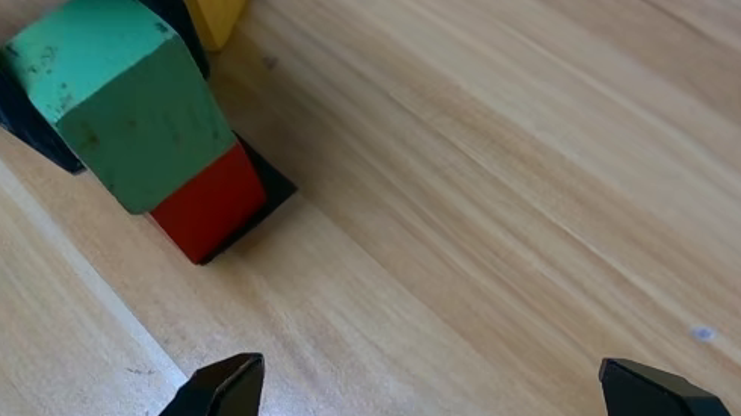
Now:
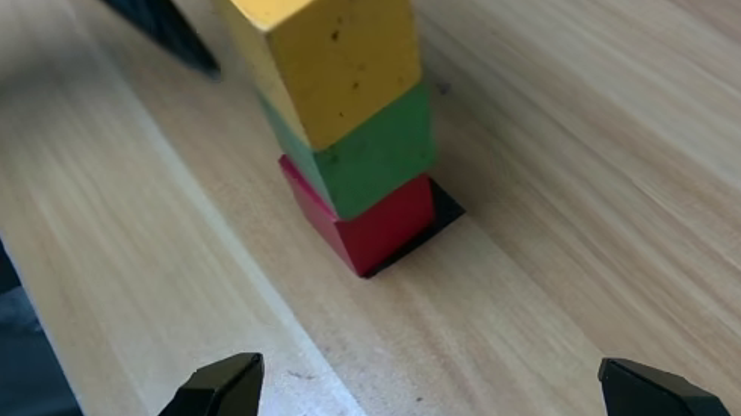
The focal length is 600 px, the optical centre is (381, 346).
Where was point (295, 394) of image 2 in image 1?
[136, 390]
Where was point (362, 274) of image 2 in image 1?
[197, 261]
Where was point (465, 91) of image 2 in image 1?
[292, 65]
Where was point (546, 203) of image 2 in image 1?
[377, 174]
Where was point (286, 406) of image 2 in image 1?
[127, 404]
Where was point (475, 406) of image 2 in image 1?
[317, 383]
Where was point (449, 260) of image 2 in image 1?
[285, 239]
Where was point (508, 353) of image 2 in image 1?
[347, 326]
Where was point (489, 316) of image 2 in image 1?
[326, 292]
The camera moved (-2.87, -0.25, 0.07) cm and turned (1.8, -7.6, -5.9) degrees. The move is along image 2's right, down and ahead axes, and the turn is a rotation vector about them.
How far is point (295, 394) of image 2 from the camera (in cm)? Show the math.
Match in image 1: (136, 390)
Lens distortion: small
Without the rotation = (136, 390) rotated by (-1.8, 7.6, 5.9) degrees = (220, 386)
Shift in x = 220 - 295 = -75 px
Pixels from centre = 220 - 381 = -161 px
Depth = (focal length * move right - pixels from centre * move ahead) / shift = (600 * (-2.87) - (-161) * 0.07) / (-75) = (-1722 - (-11.27)) / (-75) = -1710.73 / (-75) = 22.8 cm
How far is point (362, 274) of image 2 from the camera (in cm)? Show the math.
Match in image 1: (197, 261)
Lens distortion: small
Without the rotation = (197, 261) rotated by (-1.8, 7.6, 5.9) degrees = (290, 269)
Shift in x = 290 - 362 = -72 px
Pixels from centre = 290 - 381 = -91 px
Depth = (focal length * move right - pixels from centre * move ahead) / shift = (600 * (-2.87) - (-91) * 0.07) / (-72) = (-1722 - (-6.37)) / (-72) = -1715.63 / (-72) = 23.8 cm
